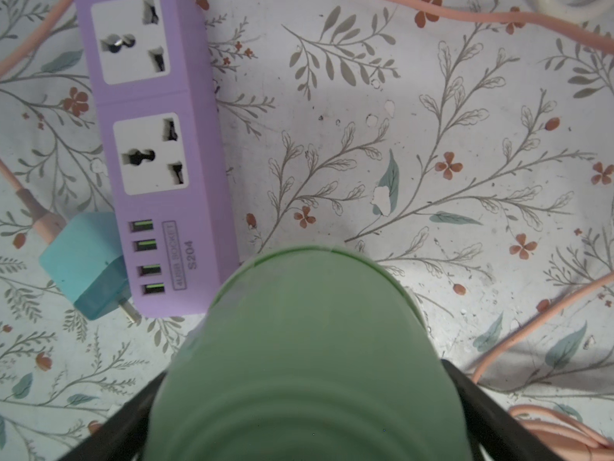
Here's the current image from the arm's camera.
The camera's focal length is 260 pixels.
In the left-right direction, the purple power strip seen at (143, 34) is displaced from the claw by 7.9 centimeters to the left.
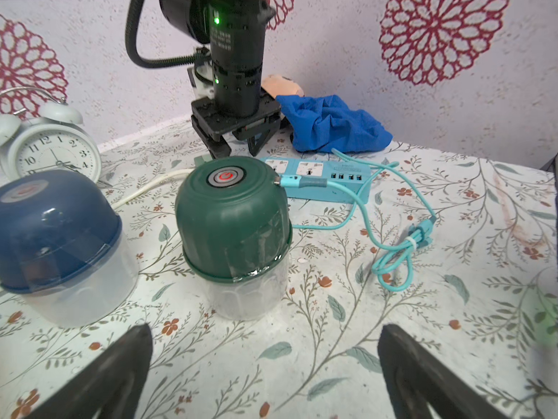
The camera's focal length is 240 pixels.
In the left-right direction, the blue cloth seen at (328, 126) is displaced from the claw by 9.6 centimeters to the right.
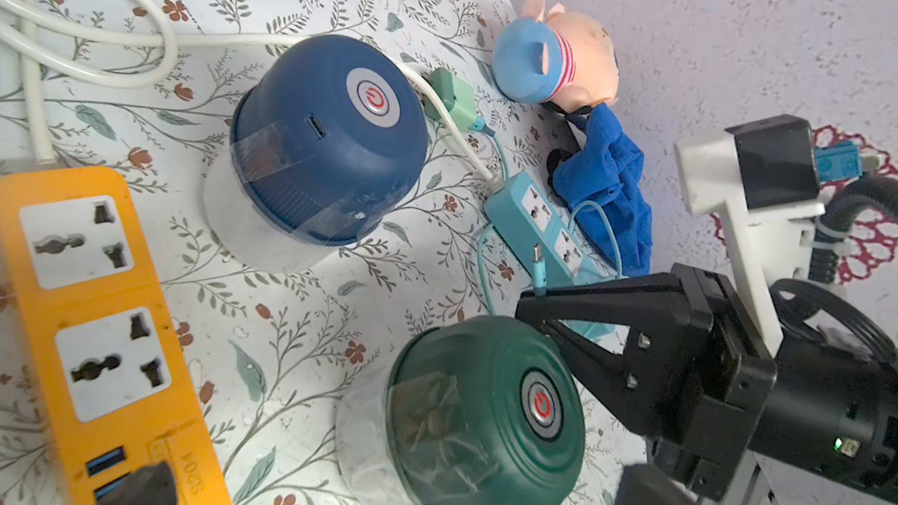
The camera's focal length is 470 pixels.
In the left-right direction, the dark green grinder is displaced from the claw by 2.2 centimeters to the right.
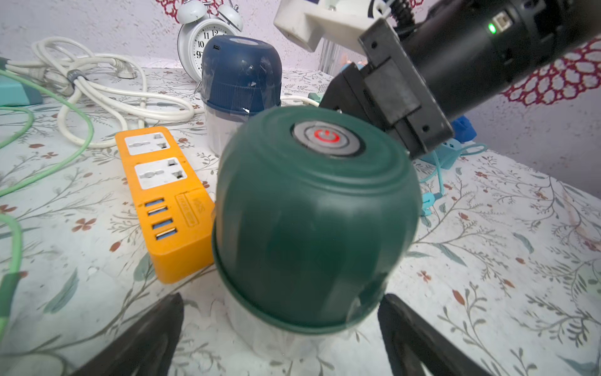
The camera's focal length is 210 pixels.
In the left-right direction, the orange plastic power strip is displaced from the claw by 7.9 centimeters to the left.
